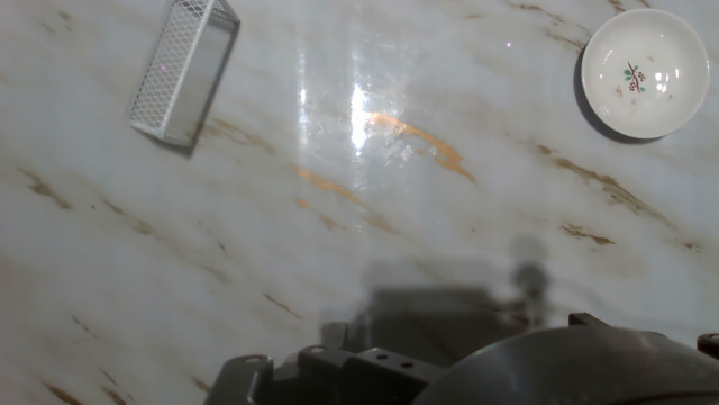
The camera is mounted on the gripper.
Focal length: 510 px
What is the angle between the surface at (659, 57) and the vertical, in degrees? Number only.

82

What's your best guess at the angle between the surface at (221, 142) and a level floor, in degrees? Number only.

0

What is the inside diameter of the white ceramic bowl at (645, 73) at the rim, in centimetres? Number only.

9

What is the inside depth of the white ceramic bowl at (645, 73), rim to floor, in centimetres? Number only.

1

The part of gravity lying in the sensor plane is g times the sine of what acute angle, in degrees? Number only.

1

